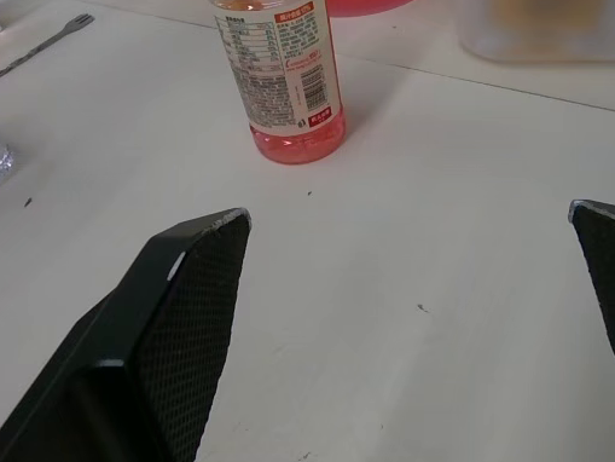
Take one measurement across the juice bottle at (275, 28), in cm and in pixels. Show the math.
True span ≈ 5.9 cm
Endpoints: (220, 36), (329, 21)
Apparent span = √((329 − 220)² + (36 − 21)²) = 110 px
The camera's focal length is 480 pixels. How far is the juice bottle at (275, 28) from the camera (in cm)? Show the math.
Distance = focal length × true span / apparent span = 480 × 5.9 / 110 = 25.7 cm
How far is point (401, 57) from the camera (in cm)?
38.1
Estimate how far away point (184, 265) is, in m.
0.069
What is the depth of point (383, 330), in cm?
21.5
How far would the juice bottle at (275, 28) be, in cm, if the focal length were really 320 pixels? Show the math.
Distance = focal length × true span / apparent span = 320 × 5.9 / 110 = 17.2 cm
